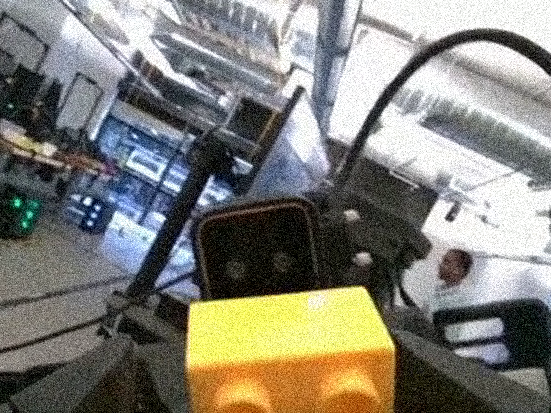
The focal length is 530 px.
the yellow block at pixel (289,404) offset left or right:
0.4 centimetres to the right
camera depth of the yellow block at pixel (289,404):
9.0 centimetres
